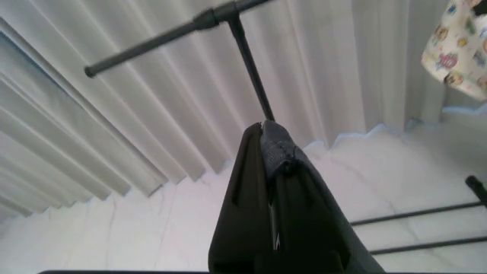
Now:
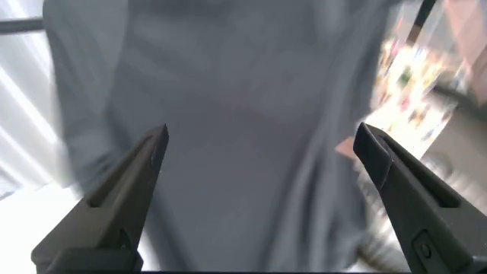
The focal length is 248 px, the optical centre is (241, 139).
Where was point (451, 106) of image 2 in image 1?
out of view
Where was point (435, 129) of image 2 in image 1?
out of view
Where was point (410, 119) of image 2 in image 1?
out of view
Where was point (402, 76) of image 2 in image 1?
out of view
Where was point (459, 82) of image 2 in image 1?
out of view
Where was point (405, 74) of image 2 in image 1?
out of view
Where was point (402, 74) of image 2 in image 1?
out of view
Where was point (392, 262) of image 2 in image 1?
out of view
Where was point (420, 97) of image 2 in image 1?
out of view
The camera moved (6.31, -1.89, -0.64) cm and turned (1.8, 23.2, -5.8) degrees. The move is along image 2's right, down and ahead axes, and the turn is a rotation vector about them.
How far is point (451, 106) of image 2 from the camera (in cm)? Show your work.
Match in image 1: out of view, so can't triangulate
Depth ≈ 61.2 cm
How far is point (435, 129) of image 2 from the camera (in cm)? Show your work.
Match in image 1: out of view, so can't triangulate
Depth ≈ 66.0 cm
